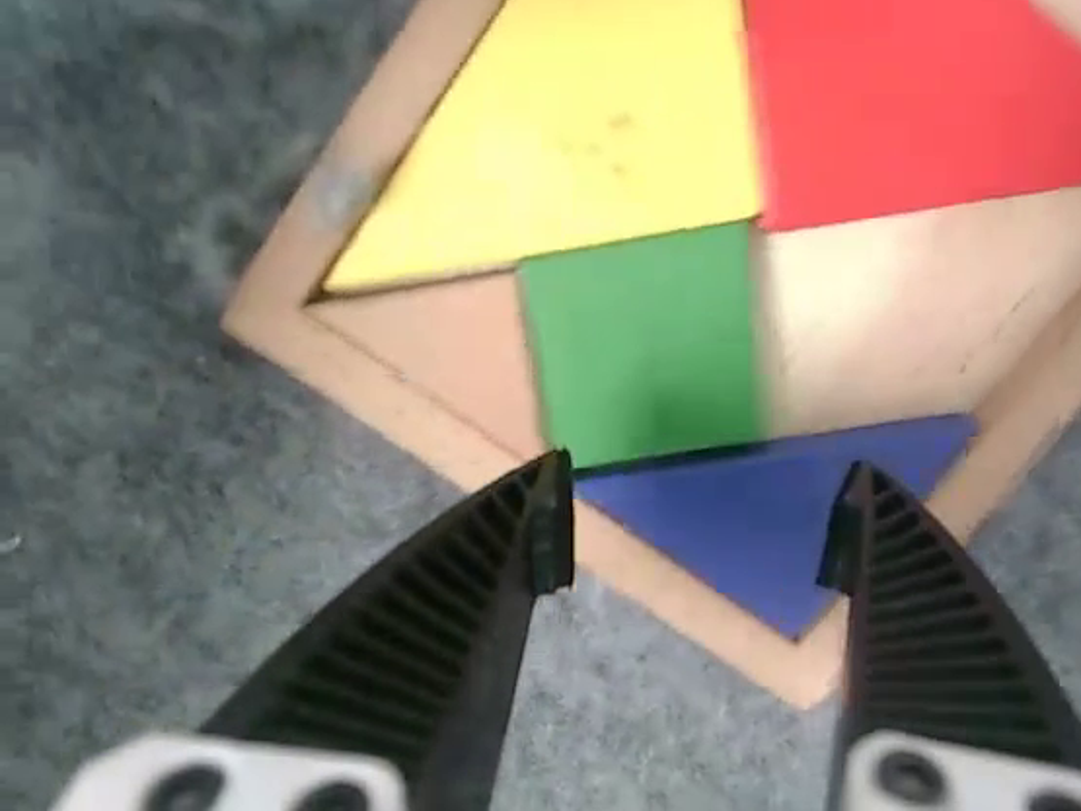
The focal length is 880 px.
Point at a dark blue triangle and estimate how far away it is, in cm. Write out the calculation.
Pixel: (780, 502)
Edges: (772, 442), (801, 636)
Size in the image = √((801 - 772)² + (636 - 442)²) = 196 px
True size ≈ 3.5 cm
Depth = focal length × true size / size in the image = 880 × 3.5 / 196 = 15.7 cm
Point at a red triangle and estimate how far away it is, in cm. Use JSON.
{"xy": [916, 71], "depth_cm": 13.3}
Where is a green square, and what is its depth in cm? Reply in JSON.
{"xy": [645, 355], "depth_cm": 14.2}
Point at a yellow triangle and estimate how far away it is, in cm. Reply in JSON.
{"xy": [585, 108], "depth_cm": 13.6}
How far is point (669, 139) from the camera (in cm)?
13.6
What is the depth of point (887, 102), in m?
0.134
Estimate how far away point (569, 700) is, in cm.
16.8
